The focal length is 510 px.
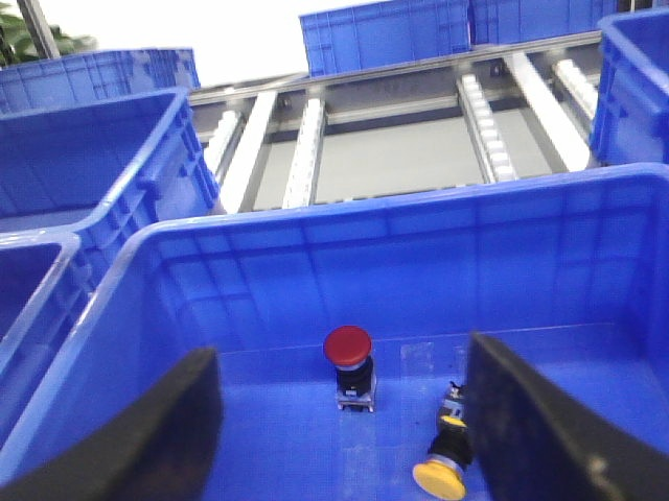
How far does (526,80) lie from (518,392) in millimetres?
876

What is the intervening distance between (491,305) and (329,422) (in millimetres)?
173

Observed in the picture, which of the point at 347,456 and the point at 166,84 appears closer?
the point at 347,456

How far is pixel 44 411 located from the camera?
0.972 feet

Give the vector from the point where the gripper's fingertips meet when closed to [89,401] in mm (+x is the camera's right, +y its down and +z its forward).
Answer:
(-161, 72, 214)

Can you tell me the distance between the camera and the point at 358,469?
1.307 feet

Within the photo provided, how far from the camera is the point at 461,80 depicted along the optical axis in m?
0.969

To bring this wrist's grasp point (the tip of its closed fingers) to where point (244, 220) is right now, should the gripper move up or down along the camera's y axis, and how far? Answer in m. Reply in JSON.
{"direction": "up", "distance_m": 0.047}

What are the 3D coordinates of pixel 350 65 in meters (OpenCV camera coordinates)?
(0.031, -0.447, 1.316)

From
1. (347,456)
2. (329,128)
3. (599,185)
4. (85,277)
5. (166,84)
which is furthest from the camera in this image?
(166,84)

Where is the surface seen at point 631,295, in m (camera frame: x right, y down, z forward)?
(0.246, 0.047, 0.433)

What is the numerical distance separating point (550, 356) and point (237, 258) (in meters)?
0.282

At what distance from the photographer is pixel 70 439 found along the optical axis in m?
0.311

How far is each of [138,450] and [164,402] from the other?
13 millimetres

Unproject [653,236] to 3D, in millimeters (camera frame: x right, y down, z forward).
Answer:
(237, -2, 388)

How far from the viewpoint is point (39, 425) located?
29.0 centimetres

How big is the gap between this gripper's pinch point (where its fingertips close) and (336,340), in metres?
0.293

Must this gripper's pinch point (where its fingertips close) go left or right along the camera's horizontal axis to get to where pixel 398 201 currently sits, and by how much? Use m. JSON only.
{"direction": "right", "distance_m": 0.046}

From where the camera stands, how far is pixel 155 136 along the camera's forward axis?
578mm

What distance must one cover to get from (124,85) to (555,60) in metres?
1.126

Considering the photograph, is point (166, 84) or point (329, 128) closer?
point (329, 128)

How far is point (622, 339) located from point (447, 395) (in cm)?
16.9

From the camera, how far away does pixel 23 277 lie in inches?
18.25

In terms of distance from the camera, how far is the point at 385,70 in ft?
3.253

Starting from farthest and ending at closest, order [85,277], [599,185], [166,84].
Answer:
[166,84], [85,277], [599,185]

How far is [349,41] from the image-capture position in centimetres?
129.4
